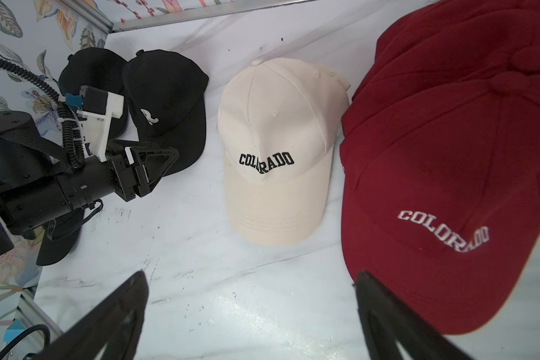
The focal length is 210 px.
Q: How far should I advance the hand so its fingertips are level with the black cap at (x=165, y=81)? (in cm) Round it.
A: 34 cm
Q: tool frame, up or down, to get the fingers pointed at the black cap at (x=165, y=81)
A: up
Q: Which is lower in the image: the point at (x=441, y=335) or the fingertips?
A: the point at (x=441, y=335)
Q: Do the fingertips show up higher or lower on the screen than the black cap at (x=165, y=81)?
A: lower
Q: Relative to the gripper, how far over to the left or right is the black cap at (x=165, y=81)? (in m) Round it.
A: 0.16 m to the left
